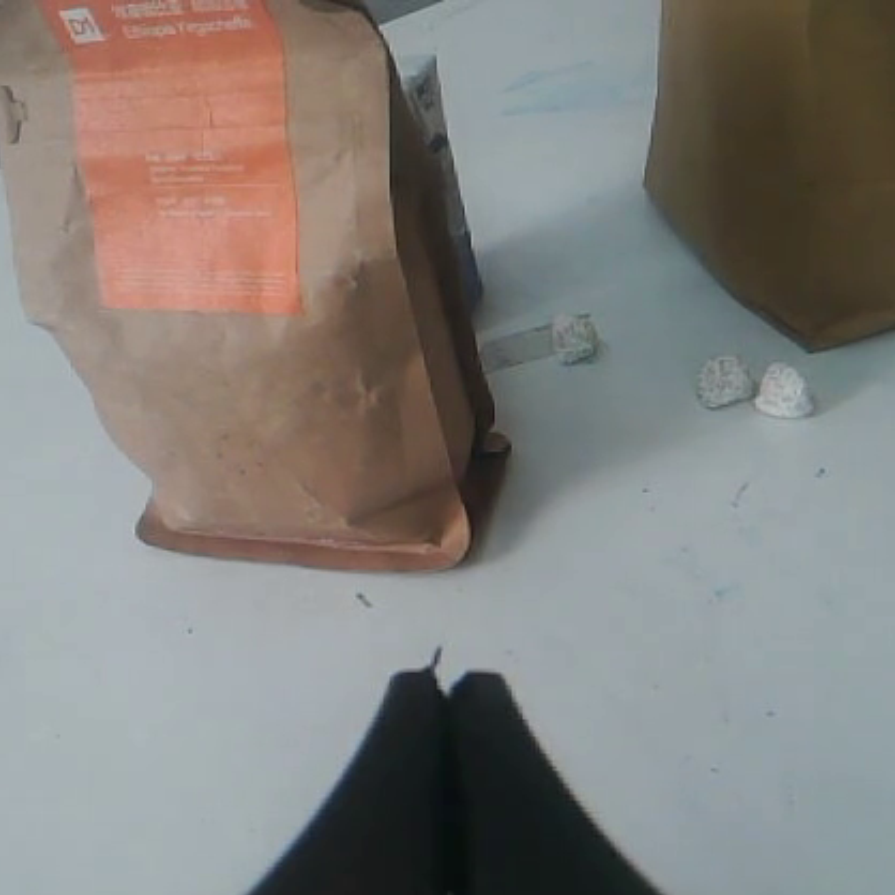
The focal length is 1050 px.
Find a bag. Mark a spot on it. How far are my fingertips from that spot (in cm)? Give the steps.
Where the fingertips would meet: at (447, 747), depth: about 12.0 cm
Bag: at (234, 255), depth: about 25.0 cm
Ahead = object depth - fingertip depth = 25.0 - 12.0 = 13.0 cm
Right of the fingertips: about -4.9 cm
Down from the fingertips: about -8.2 cm
Straight-line distance = sqrt(ahead^2 + right^2 + down^2) = sqrt(13.0^2 + (-4.9)^2 + (-8.2)^2) = 16.1 cm
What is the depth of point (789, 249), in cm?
36.0
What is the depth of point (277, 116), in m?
0.235
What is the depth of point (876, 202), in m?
0.341
